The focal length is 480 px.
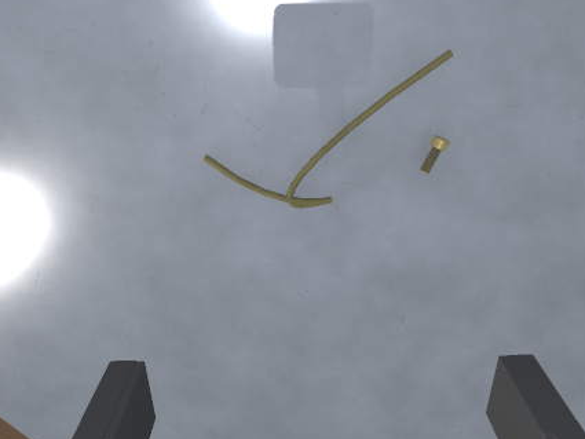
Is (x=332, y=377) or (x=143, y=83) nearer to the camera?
(x=143, y=83)

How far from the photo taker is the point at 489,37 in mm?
328

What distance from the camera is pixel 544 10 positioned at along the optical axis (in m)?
0.321

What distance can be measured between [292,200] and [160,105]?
117mm

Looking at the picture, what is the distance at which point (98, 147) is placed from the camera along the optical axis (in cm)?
35.4

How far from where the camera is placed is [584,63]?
335mm

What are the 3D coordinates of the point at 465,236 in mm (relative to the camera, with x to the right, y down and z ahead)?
(141, 14, 387)

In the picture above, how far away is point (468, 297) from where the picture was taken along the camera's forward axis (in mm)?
411

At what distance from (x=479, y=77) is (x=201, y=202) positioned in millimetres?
222

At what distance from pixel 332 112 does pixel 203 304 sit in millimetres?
194

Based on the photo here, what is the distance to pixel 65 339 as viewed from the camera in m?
0.421

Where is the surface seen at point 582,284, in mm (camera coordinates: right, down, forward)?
(250, 56, 407)

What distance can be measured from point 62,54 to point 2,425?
1.836 meters

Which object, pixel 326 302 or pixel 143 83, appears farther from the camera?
pixel 326 302

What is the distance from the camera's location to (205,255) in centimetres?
39.0

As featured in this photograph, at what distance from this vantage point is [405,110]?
1.136ft

